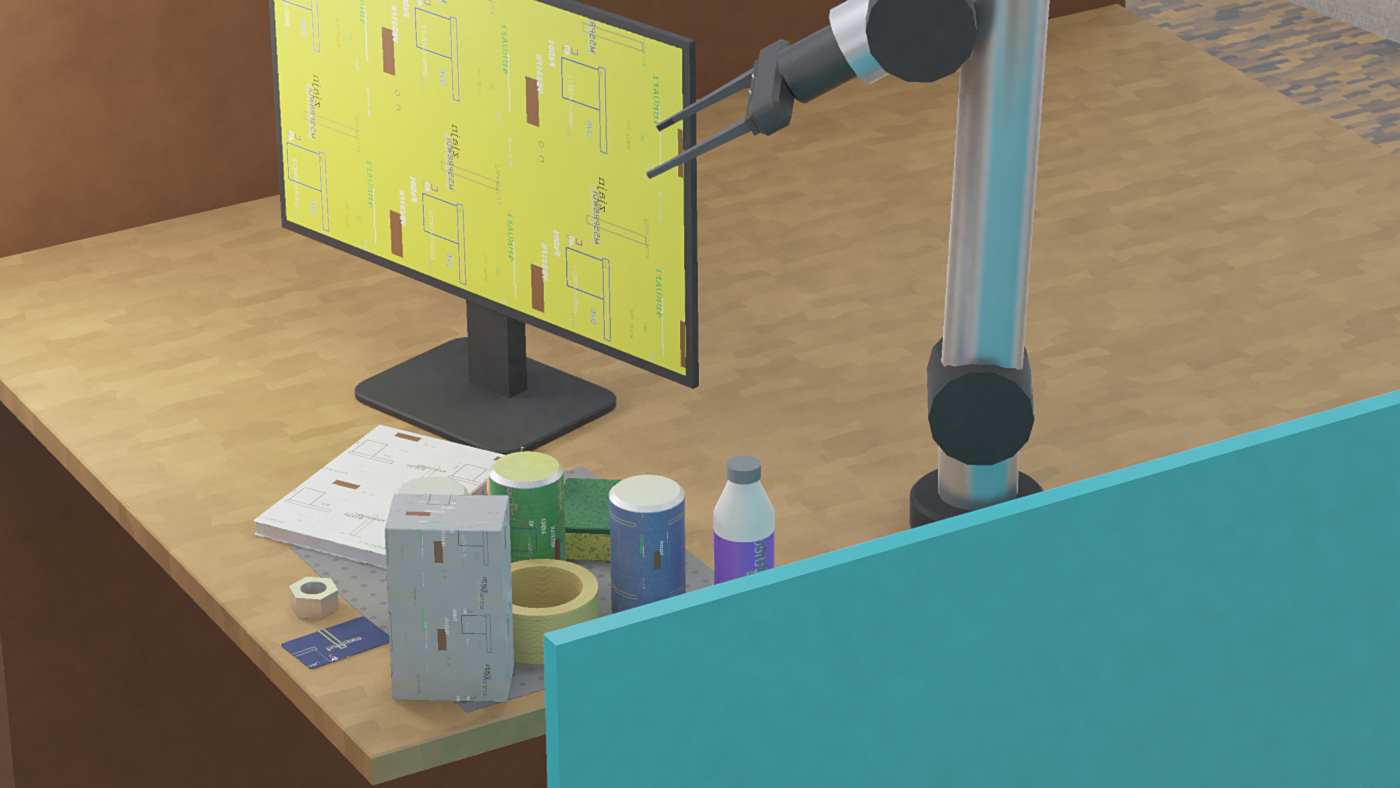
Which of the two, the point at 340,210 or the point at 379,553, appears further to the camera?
the point at 340,210

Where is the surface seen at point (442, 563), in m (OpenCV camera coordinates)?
(-0.216, 0.142, 3.636)

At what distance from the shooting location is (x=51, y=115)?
448.7 centimetres

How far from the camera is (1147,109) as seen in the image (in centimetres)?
485.4

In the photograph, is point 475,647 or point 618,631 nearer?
point 618,631

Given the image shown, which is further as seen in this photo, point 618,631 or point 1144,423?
point 1144,423

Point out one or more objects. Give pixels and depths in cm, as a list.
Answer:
- card [336, 642]: 378.7 cm
- monitor [498, 192]: 408.6 cm

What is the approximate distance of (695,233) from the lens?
3.929 metres

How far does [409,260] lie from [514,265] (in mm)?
149

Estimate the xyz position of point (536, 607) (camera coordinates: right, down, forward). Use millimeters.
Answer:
(-145, 189, 3828)

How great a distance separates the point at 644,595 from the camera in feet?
12.424

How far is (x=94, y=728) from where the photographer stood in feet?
15.783

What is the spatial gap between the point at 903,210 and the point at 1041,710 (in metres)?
1.220

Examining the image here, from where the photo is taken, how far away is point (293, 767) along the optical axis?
4.970 meters

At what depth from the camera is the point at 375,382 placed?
4.228 meters

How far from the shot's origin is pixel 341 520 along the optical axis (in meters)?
3.961

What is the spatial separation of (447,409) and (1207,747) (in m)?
0.927

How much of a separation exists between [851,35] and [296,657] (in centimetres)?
72.2
